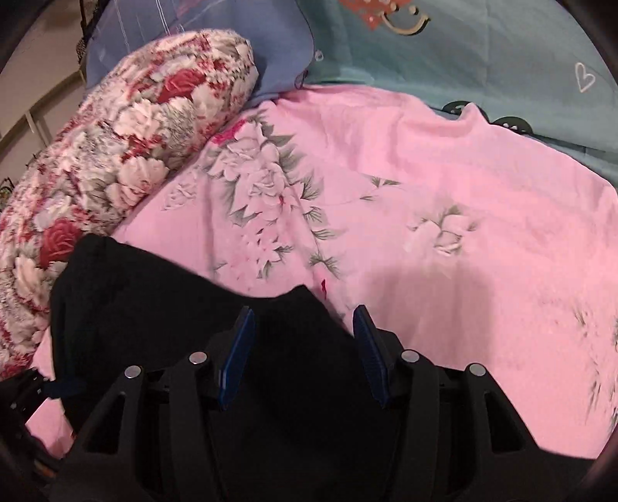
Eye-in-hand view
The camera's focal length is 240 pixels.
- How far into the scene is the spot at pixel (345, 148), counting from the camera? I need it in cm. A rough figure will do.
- 23 cm
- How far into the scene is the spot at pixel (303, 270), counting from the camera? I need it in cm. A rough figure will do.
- 17 cm
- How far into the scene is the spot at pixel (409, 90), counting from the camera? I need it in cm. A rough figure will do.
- 30 cm
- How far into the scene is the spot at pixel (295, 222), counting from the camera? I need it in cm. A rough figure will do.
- 20 cm
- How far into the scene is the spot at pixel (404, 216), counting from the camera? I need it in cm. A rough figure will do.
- 18 cm
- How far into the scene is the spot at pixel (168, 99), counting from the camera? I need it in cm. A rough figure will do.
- 24 cm
